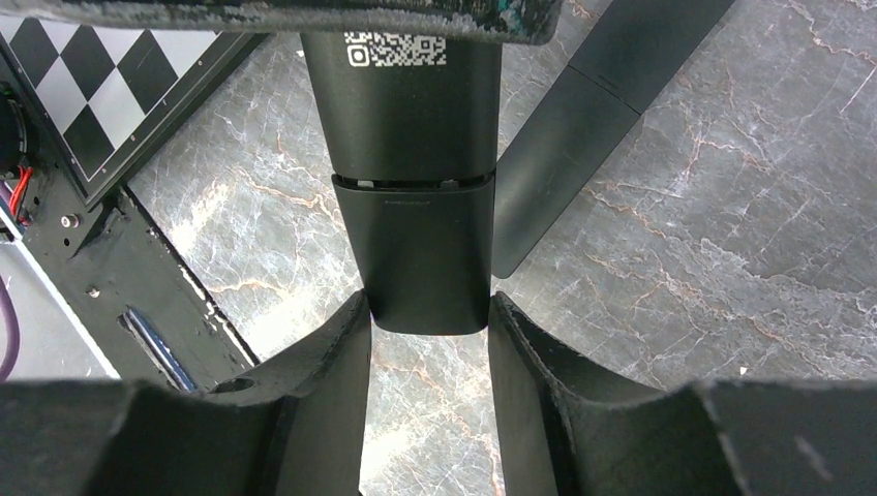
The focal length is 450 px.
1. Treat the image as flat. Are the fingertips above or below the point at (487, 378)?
The fingertips appear above the point at (487, 378) in the image.
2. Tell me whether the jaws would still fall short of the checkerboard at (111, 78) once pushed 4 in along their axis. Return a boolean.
True
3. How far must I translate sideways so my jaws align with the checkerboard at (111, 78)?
7.6 in to the left, roughly.
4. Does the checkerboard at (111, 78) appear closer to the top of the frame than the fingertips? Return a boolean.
True.
